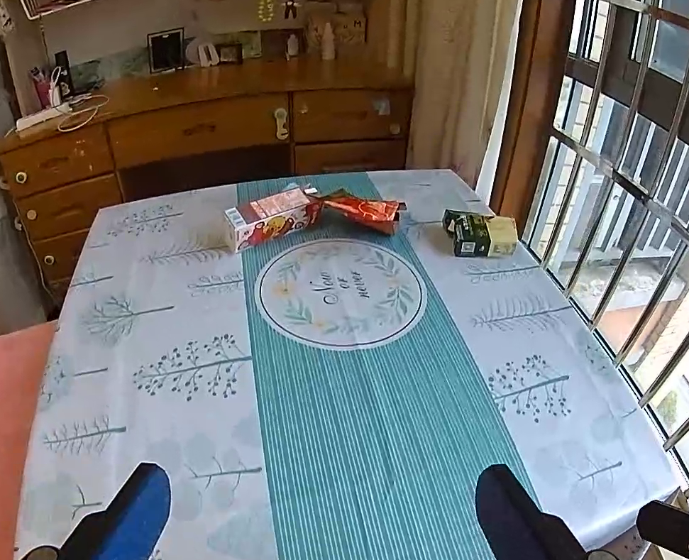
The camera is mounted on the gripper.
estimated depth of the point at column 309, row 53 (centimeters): 143.9
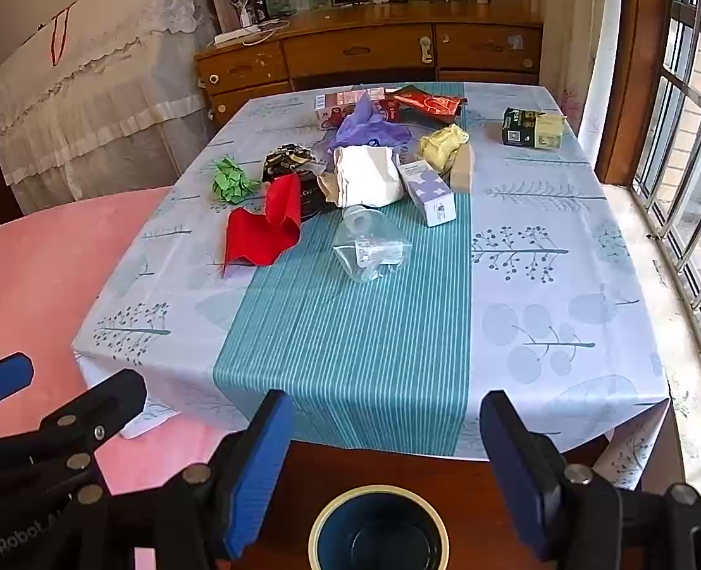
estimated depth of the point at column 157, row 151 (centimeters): 135.5
